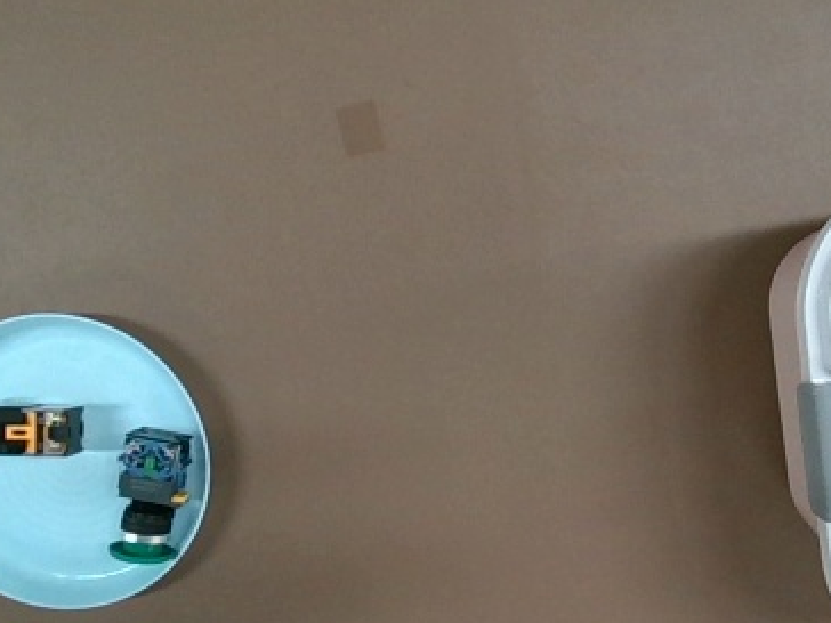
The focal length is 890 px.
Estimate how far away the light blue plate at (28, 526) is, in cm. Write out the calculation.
Actual size ~ 18.4 cm
Opposite edges: (57, 316), (57, 608)
Size in the image = 608 - 316 = 292 px
Depth = focal length * actual size / size in the image = 890 * 18.4 / 292 = 56.1 cm
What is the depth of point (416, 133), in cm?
52.7
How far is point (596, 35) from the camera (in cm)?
52.0
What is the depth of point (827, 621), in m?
0.57
